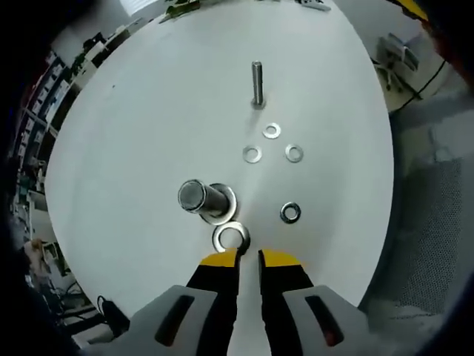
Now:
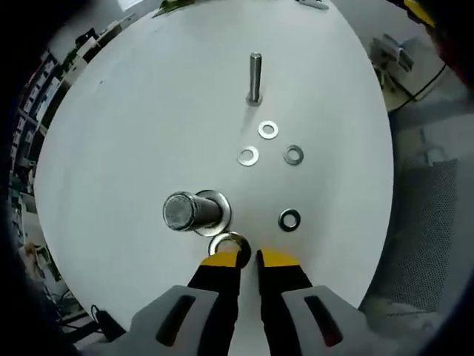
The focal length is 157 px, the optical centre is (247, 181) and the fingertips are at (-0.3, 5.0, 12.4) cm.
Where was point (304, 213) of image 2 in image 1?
[303, 207]
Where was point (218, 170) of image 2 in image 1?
[226, 166]
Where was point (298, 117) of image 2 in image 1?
[299, 118]
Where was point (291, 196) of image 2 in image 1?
[292, 191]
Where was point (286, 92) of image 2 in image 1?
[288, 95]
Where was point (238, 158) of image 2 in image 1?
[244, 156]
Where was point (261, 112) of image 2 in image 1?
[265, 115]
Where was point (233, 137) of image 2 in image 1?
[238, 137]
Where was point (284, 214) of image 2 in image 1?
[285, 207]
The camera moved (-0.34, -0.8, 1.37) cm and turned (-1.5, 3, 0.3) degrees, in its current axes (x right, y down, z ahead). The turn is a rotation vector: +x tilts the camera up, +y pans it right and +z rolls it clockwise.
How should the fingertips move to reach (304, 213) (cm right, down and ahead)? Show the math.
Match in image 1: (303, 207)
Lens distortion: too large to triangulate
Depth: about 13.0 cm
Right of the camera: about 4.9 cm
Down from the camera: about 2.9 cm
From the fingertips = (right, down, depth) - fingertips = (4.9, 2.9, 13.0) - (-0.3, 5.0, 12.4) = (5.2, -2.1, 0.6) cm
Would closing now pinch that exact spot? no
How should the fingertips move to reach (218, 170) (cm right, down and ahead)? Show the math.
Match in image 1: (226, 166)
Lens distortion: small
Without the rotation = (226, 166) rotated by (1.5, -3, -0.3) degrees = (217, 162)
Parallax in y = 162 - 170 = -8 px, too small to triangulate
Depth: about 13.8 cm
Right of the camera = (x - centre x) * depth / focal length = (218 - 247) * 13.8 / 157 = -2.5 cm
Down from the camera = (y - centre y) * depth / focal length = (170 - 181) * 13.8 / 157 = -1.0 cm
From the fingertips = (right, down, depth) - fingertips = (-2.5, -1.0, 13.8) - (-0.3, 5.0, 12.4) = (-2.2, -6.0, 1.4) cm
Would closing now pinch that exact spot? no
